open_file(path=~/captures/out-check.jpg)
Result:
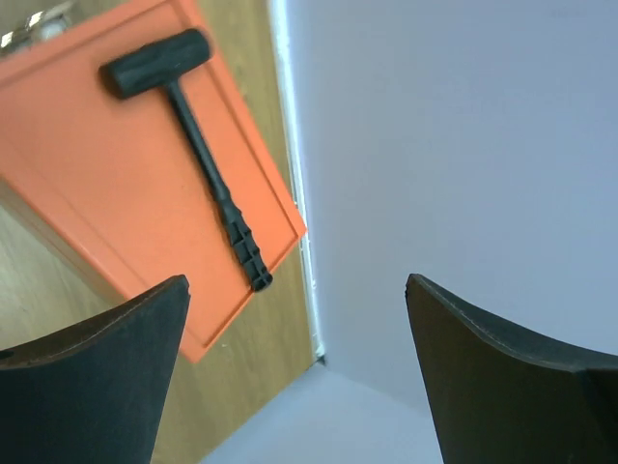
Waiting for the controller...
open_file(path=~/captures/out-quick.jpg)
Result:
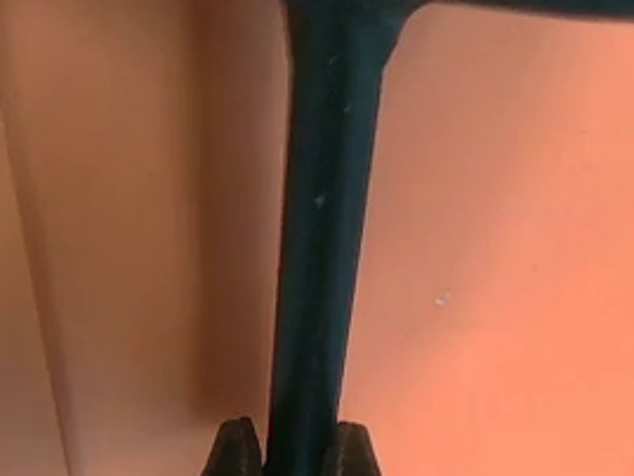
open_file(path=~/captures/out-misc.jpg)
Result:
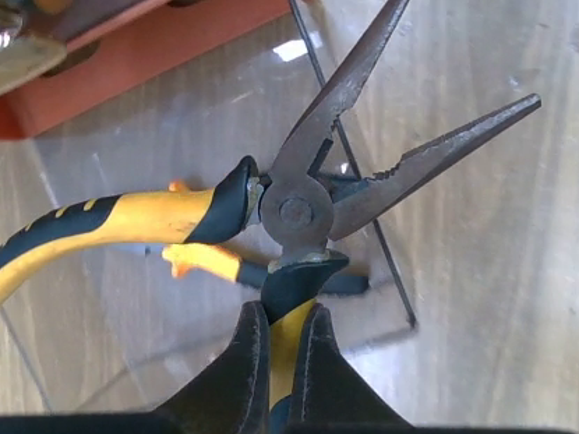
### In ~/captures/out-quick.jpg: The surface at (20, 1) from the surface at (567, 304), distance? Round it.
My estimate is 11 cm.

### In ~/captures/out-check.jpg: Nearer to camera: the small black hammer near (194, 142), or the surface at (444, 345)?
Looks like the surface at (444, 345).

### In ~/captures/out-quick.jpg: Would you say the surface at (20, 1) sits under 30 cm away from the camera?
Yep

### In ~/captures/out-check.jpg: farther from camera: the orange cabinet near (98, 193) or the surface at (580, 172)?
The surface at (580, 172), it's more distant.

